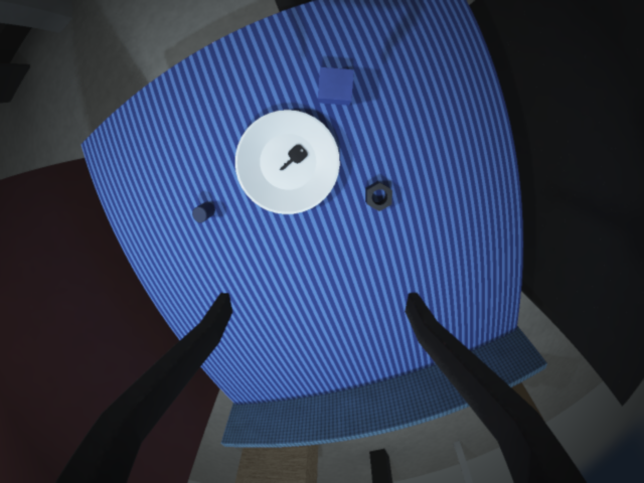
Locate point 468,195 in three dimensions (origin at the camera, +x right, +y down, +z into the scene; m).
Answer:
(0.251, -0.078, 0.392)

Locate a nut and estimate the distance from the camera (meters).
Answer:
[383, 201], 0.390 meters

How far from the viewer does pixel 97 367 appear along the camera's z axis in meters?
0.353

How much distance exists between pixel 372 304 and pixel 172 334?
56.6 cm

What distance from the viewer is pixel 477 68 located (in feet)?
1.016

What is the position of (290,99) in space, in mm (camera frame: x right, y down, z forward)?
(-47, -212, 346)

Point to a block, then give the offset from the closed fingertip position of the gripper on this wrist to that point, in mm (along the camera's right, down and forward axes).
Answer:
[335,86], offset (19, -235, 176)

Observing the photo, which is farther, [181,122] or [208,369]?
[208,369]

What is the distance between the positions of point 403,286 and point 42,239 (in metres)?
0.737

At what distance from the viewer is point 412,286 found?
45.9 centimetres

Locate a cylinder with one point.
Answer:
(203, 211)

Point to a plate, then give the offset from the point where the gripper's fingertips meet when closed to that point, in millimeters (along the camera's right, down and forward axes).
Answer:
(272, 155), offset (-74, -161, 252)

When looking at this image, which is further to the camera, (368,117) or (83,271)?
(83,271)

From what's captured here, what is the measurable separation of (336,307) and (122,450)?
1.472 ft

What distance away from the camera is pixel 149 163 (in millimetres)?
380

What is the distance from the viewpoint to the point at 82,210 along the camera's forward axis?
0.429 m

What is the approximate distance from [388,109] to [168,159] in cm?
37.1

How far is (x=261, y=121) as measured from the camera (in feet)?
1.112

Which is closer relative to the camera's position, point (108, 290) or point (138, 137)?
point (138, 137)

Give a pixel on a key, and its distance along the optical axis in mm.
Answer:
(295, 156), 372 mm

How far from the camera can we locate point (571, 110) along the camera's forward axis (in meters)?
0.262

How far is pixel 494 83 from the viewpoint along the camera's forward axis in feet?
1.035
